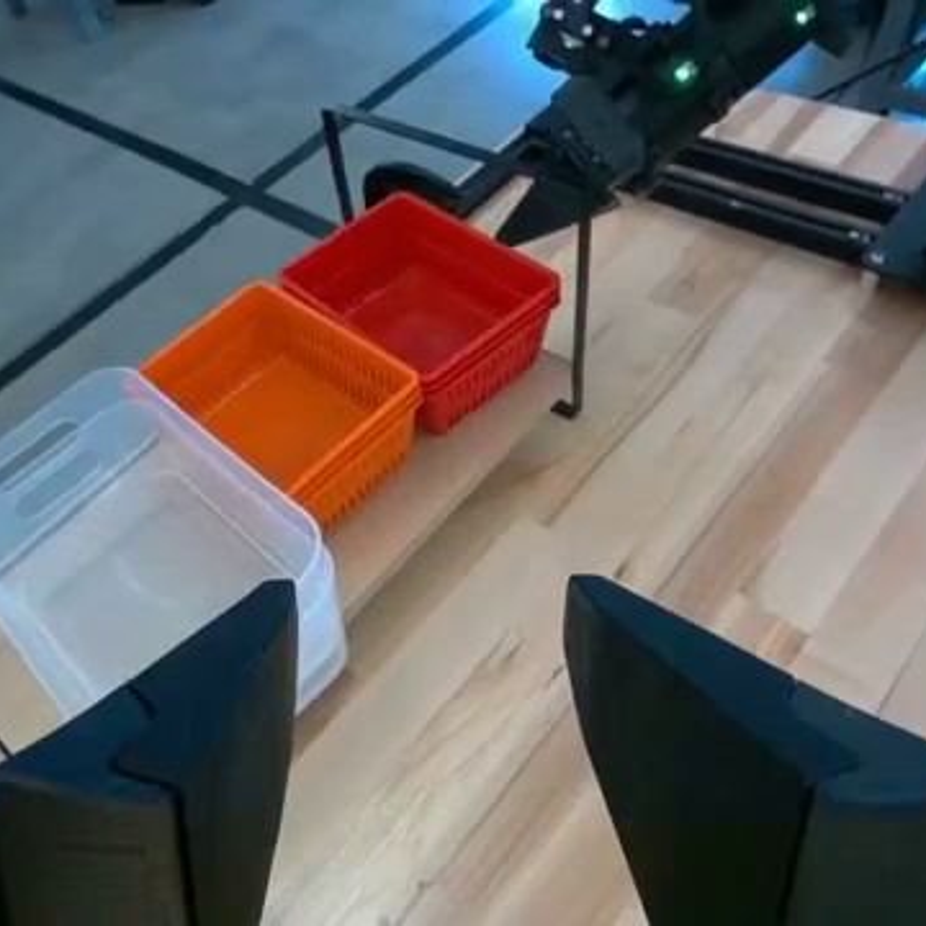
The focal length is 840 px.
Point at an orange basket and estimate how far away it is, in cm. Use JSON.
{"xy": [302, 397], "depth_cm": 55.1}
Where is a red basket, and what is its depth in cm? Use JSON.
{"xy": [451, 299], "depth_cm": 58.2}
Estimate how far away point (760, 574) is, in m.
0.487
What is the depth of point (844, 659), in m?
0.447
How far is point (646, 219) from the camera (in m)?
0.697
